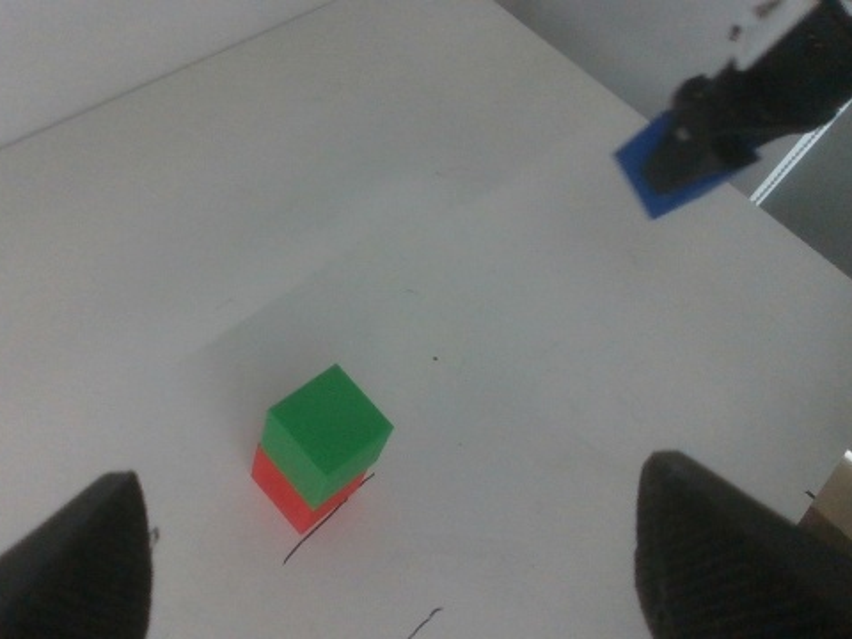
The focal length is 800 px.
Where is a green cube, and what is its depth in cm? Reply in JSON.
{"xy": [329, 428], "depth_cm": 43.8}
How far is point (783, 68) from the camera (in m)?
0.383
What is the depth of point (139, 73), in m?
0.663
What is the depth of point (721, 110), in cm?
40.2
